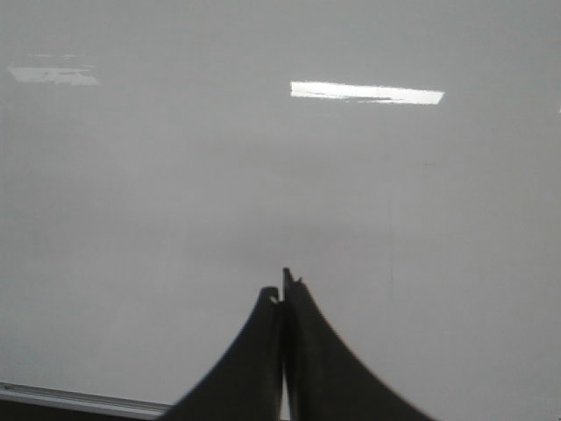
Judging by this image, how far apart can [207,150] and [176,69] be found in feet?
0.229

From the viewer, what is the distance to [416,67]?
338mm

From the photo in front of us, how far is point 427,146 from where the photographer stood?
346 mm

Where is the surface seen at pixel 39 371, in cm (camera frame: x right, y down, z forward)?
(-23.1, 16.6, 42.3)

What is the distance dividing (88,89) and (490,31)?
323 mm

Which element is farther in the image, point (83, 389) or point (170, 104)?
point (83, 389)

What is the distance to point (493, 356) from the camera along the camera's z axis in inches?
14.76

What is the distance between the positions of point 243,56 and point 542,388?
0.383 meters

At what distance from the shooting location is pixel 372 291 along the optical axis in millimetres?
371

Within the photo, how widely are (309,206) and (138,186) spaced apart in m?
0.149

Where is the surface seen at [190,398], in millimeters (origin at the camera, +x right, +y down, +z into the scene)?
(-13, 30, 67)

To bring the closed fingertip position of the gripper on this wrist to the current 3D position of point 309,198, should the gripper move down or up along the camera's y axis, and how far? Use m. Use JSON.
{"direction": "up", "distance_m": 0.033}

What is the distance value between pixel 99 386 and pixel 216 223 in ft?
0.671

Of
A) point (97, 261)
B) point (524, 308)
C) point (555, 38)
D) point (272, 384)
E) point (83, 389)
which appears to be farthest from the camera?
point (83, 389)

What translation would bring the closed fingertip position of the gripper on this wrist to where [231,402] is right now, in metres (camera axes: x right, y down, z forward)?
(-0.010, -0.002, -0.051)

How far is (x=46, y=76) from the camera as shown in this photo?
0.369 meters

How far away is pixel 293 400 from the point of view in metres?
0.092

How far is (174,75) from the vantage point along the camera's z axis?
35.7cm

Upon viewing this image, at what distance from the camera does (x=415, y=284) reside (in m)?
0.367

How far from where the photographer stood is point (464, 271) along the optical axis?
361 millimetres

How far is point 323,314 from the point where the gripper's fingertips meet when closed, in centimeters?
27.5

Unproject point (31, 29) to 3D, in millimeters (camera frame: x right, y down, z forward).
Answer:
(-205, -143, 363)

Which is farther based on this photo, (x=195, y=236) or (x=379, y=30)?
(x=195, y=236)

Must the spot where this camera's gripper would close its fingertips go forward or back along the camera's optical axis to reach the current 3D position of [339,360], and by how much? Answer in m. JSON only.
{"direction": "back", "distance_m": 0.039}

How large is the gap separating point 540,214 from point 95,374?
1.383 ft

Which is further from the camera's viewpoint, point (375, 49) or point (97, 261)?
point (97, 261)

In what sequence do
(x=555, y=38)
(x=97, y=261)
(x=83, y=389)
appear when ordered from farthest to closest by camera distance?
(x=83, y=389) → (x=97, y=261) → (x=555, y=38)
